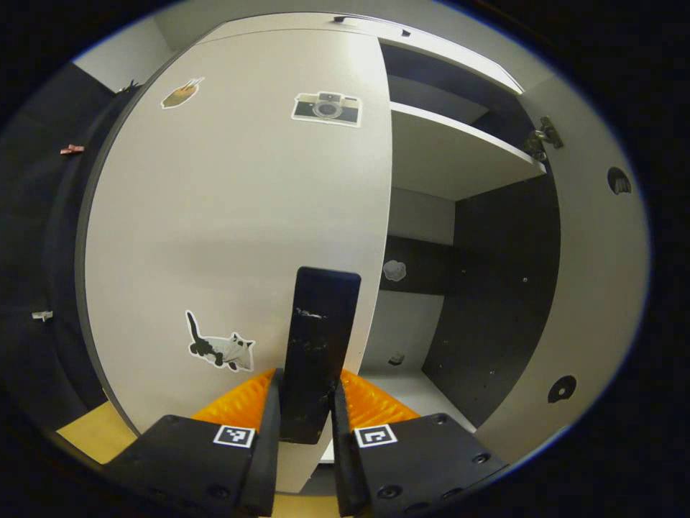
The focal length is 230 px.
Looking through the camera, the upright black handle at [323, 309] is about 10.5 cm away.
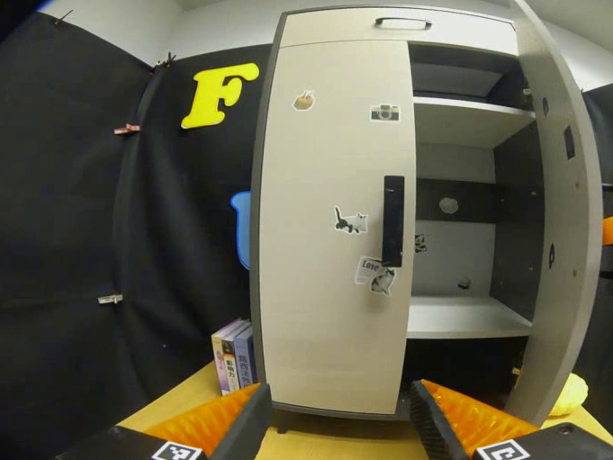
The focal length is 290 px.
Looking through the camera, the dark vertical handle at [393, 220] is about 39.5 cm away.
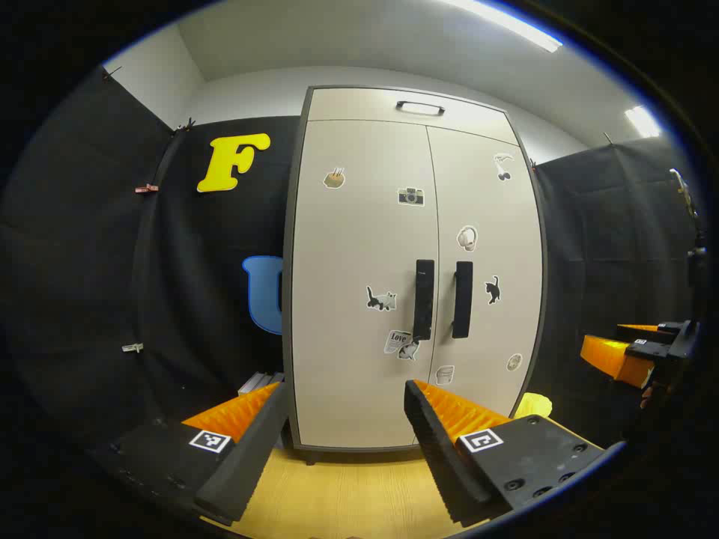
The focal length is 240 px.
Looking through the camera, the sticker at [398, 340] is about 40.6 cm away.
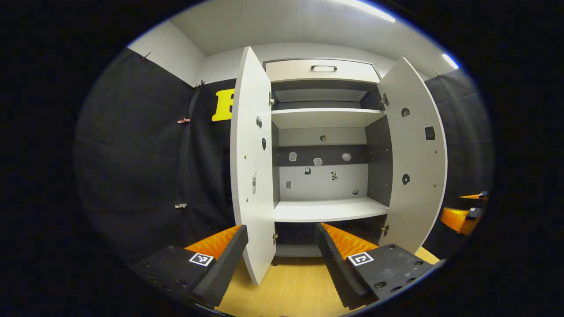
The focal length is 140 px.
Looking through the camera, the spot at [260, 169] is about 36.3 cm away.
